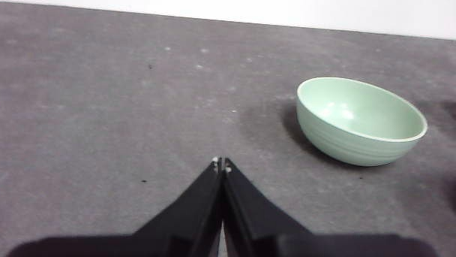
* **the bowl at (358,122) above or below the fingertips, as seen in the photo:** above
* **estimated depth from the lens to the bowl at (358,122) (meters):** 0.425
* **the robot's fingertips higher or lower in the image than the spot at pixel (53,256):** higher
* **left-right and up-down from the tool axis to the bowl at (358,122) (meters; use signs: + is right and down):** (0.171, 0.102)
